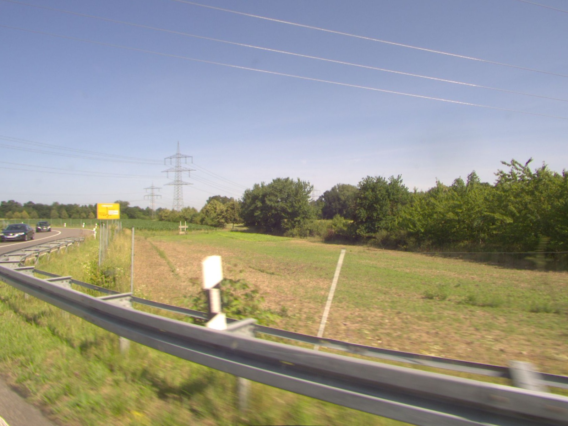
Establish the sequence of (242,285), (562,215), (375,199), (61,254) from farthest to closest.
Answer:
(375,199) → (562,215) → (61,254) → (242,285)

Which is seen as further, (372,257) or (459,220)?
(459,220)

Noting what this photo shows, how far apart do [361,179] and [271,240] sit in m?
13.6

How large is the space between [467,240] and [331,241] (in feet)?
51.3

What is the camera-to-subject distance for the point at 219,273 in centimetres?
1661

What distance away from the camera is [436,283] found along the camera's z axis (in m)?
13.4

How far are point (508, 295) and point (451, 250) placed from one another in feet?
53.2

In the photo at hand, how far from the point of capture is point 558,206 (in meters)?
17.5

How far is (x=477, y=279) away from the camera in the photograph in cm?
1443

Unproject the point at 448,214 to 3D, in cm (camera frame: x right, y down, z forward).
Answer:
(1316, 16, 2779)

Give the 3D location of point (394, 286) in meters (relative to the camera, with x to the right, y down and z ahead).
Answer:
(4.09, 2.60, 12.78)

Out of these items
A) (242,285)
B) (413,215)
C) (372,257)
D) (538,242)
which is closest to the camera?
(242,285)

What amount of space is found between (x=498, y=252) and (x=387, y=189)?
1714cm

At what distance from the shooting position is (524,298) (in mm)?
10762

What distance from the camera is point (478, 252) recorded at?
23990 millimetres

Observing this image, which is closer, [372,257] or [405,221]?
[372,257]

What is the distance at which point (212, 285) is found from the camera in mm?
13448

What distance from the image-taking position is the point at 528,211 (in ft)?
65.1

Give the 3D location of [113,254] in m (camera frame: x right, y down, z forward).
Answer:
(-9.16, 2.14, 18.74)

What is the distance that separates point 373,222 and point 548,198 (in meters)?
17.1

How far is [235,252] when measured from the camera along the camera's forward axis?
97.8 feet

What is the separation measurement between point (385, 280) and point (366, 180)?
2468 cm

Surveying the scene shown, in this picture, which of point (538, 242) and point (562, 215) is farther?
point (538, 242)
